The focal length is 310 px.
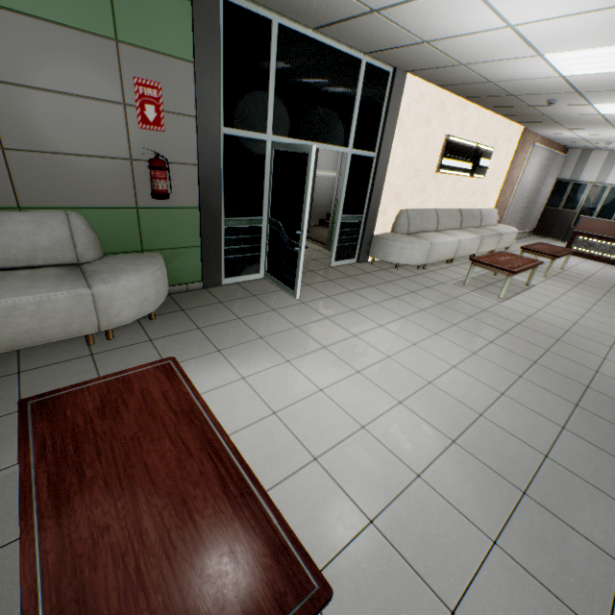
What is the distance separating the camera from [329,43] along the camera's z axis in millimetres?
4148

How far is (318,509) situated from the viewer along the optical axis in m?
1.81

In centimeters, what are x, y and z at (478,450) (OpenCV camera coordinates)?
(130, 109, 235)

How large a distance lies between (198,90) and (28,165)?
1830 millimetres

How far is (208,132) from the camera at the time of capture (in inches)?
142

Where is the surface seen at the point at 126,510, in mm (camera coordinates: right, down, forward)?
(-709, 796, 1204)

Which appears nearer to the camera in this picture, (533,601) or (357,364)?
(533,601)

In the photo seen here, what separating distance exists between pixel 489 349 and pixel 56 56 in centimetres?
527

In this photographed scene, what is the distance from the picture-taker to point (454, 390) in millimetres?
2963

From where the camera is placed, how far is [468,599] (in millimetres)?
1510

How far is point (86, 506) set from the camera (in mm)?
1200

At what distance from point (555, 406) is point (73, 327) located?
451cm

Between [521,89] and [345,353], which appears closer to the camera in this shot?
[345,353]

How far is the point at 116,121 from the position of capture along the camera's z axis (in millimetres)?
3076

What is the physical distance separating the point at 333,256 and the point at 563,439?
428cm

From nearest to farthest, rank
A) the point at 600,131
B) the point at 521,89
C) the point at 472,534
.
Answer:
the point at 472,534, the point at 521,89, the point at 600,131

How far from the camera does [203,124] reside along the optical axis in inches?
140

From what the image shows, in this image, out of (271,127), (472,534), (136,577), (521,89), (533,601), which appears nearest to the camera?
(136,577)

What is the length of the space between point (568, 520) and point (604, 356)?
3.07 meters

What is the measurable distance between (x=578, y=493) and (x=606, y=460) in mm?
565

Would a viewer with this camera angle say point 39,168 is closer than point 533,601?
No

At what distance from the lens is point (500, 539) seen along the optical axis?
178 centimetres

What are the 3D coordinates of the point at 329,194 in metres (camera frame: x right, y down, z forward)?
(0.66, -3.43, 9.34)
